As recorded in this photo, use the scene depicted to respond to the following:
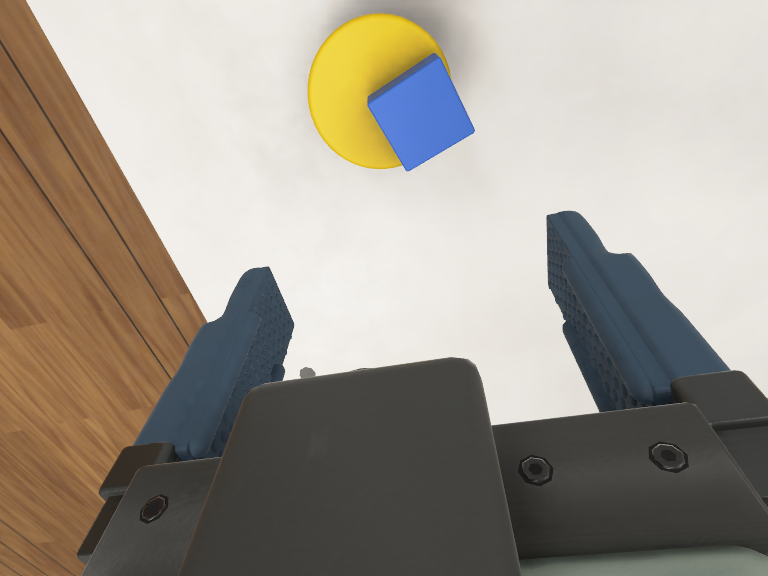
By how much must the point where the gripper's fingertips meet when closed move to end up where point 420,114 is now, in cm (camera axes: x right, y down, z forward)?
(1.6, -11.2, 14.1)

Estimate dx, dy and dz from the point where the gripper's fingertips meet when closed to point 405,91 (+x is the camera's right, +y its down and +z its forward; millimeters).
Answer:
(5, -123, 132)

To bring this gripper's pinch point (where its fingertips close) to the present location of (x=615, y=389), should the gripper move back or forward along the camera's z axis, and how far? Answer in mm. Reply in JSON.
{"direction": "back", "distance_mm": 54}

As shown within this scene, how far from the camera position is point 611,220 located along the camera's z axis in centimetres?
46.7

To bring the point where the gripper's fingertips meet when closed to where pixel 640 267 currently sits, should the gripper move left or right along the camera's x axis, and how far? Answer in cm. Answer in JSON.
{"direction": "right", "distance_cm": 5.5}

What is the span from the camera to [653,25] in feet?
1.208

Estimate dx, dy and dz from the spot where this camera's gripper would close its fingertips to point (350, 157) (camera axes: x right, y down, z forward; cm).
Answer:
(-3.4, -9.5, 18.2)

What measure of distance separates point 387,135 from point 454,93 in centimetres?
5.1

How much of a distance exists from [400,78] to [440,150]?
5.4 centimetres

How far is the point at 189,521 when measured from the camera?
7.0 cm

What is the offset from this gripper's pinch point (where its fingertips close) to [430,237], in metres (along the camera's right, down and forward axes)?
(0.040, -0.049, 0.314)

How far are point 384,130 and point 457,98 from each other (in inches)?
2.06

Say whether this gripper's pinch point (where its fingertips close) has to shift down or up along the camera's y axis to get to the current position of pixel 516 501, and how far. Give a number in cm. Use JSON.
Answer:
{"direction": "down", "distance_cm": 3.4}

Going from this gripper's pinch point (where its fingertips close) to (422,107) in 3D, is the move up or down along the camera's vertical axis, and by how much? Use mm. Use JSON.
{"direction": "up", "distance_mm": 115}

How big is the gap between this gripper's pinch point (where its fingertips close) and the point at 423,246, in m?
0.324

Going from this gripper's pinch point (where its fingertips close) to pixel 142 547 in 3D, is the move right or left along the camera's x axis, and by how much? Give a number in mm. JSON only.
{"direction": "left", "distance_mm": 46}

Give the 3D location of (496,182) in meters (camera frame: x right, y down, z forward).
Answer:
(0.111, -0.104, 0.440)

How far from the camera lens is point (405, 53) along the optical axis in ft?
0.988

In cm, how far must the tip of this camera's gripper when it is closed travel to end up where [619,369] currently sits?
8.1

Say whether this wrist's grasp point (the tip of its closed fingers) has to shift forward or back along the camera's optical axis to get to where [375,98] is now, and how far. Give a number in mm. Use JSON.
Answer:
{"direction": "forward", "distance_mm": 135}
